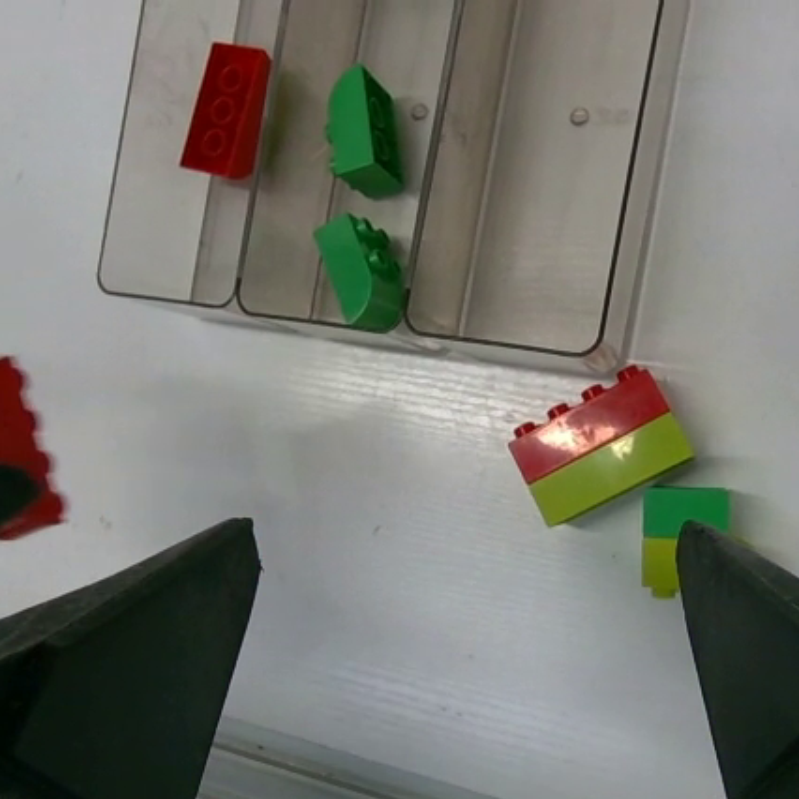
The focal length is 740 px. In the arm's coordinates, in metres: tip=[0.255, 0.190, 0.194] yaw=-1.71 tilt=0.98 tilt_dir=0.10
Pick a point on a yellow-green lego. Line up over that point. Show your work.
Yellow-green lego: at (661, 580)
Where the gripper would land: (619, 516)
Error right in the picture ≈ 0.021 m
Error up in the picture ≈ -0.022 m
Picture right, in the arm's axes = (cos(yaw), sin(yaw)) = (cos(-1.71), sin(-1.71)) = (-0.139, -0.990)
Picture up, in the arm's axes = (-sin(yaw), cos(yaw)) = (0.990, -0.139)
Move = error right × picture right + error up × picture up = 0.021 × (-0.139, -0.990) + (-0.022) × (0.990, -0.139) = (-0.025, -0.018) m
New position = tip + move = (0.255, 0.190) + (-0.025, -0.018) = (0.230, 0.172) m
Distance to move = √((-0.025)² + (-0.018)²) = 0.031 m
Lined up before the move (within 0.02 m)? 0.031 ≥ 0.02, so no
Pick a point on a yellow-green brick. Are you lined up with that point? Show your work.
Yellow-green brick: at (657, 445)
Where the gripper would land: (619, 516)
Error right in the picture ≈ 0.020 m
Error up in the picture ≈ 0.028 m
Picture right, in the arm's axes = (cos(yaw), sin(yaw)) = (cos(-1.71), sin(-1.71)) = (-0.139, -0.990)
Picture up, in the arm's axes = (-sin(yaw), cos(yaw)) = (0.990, -0.139)
Move = error right × picture right + error up × picture up = 0.020 × (-0.139, -0.990) + 0.028 × (0.990, -0.139) = (0.025, -0.024) m
New position = tip + move = (0.255, 0.190) + (0.025, -0.024) = (0.280, 0.166) m
Distance to move = √(0.025² + (-0.024)²) = 0.035 m
Lined up (within 0.02 m)? 0.035 ≥ 0.02, so no
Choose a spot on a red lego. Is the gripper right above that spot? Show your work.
Red lego: at (224, 130)
Where the gripper would land: (619, 516)
Error right in the picture ≈ -0.183 m
Error up in the picture ≈ 0.186 m
Picture right, in the arm's axes = (cos(yaw), sin(yaw)) = (cos(-1.71), sin(-1.71)) = (-0.139, -0.990)
Picture up, in the arm's axes = (-sin(yaw), cos(yaw)) = (0.990, -0.139)
Move = error right × picture right + error up × picture up = -0.183 × (-0.139, -0.990) + 0.186 × (0.990, -0.139) = (0.210, 0.155) m
New position = tip + move = (0.255, 0.190) + (0.210, 0.155) = (0.465, 0.345) m
Distance to move = √(0.210² + 0.155²) = 0.261 m
Lined up (within 0.02 m)? 0.261 ≥ 0.02, so no
